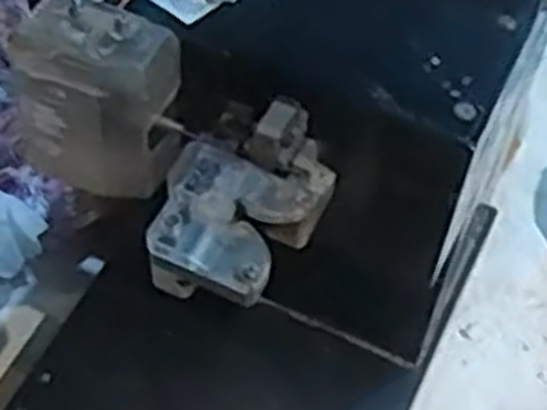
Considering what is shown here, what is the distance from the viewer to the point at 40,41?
1.454ft

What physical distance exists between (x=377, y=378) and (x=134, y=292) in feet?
0.606

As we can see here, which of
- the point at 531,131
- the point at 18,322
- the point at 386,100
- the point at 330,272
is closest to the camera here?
the point at 386,100

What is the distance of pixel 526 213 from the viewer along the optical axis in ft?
2.869

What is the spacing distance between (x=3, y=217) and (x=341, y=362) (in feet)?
0.948

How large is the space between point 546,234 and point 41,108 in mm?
527

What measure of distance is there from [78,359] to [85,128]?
31.4 cm

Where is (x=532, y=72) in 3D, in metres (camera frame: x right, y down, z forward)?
(0.227, -0.118, 0.916)

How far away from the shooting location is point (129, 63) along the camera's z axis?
44.1 cm

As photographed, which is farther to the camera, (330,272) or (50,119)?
(330,272)

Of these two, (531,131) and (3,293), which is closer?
(3,293)

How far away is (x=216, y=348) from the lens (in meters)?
0.743

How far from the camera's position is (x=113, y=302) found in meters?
0.729

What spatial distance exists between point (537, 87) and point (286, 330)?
341mm

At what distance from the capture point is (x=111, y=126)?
1.529 feet

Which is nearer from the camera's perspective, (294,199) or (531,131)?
(294,199)

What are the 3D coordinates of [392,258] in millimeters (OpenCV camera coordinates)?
(80, 36, 695)

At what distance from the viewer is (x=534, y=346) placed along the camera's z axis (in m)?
0.803

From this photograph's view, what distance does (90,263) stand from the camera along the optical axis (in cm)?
83.1

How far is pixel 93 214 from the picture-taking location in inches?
32.70

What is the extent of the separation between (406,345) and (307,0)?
0.316m

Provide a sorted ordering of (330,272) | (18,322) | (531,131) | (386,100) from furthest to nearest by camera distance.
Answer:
1. (531,131)
2. (18,322)
3. (330,272)
4. (386,100)

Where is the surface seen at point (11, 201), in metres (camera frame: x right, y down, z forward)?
(-0.215, -0.003, 0.811)
